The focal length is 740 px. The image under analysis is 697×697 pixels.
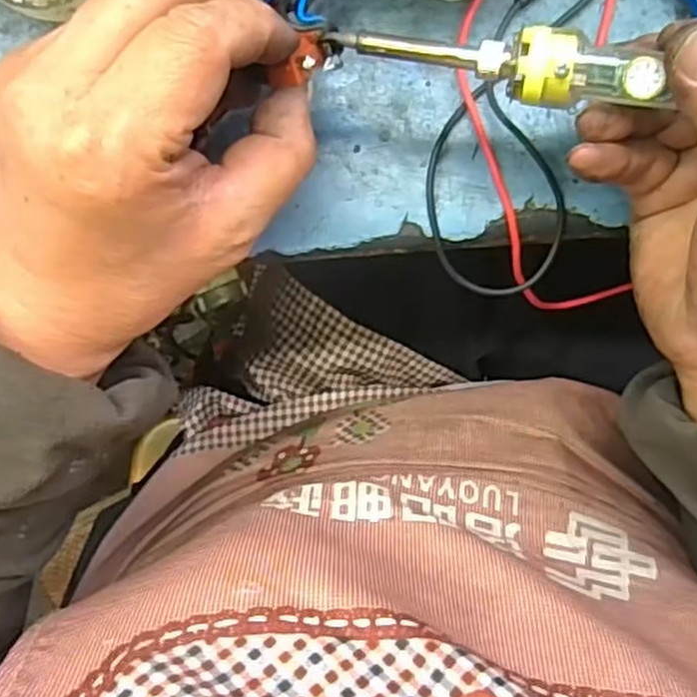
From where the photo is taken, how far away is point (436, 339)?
443mm

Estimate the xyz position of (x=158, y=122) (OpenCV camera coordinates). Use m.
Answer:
(-0.051, -0.061, 0.196)

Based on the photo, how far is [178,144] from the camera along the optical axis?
203 mm

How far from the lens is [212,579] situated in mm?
238

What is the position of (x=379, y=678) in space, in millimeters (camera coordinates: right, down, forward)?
(9, 88, 207)

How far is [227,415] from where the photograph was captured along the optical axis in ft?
1.521

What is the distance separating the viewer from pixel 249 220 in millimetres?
242

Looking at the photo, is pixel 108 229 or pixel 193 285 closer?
pixel 108 229

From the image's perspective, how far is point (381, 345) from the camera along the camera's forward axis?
17.32 inches

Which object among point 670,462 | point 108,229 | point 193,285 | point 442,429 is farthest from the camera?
point 442,429

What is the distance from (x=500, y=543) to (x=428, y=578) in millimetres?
45

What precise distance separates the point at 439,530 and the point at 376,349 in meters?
0.177

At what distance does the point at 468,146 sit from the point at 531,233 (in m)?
0.046

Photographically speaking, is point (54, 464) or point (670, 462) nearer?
point (54, 464)

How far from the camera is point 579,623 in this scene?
24.4 centimetres

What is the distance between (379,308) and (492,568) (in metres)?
0.216

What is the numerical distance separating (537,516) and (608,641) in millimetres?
69

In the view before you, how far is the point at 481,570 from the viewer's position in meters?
0.259

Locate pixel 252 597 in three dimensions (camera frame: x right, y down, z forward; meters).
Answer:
(-0.028, 0.073, 0.228)

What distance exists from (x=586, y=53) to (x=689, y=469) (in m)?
0.160

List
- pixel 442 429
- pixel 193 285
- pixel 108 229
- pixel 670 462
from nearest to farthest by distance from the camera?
1. pixel 108 229
2. pixel 193 285
3. pixel 670 462
4. pixel 442 429

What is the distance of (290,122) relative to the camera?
242 millimetres

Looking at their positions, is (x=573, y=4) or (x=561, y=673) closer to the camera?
(x=561, y=673)
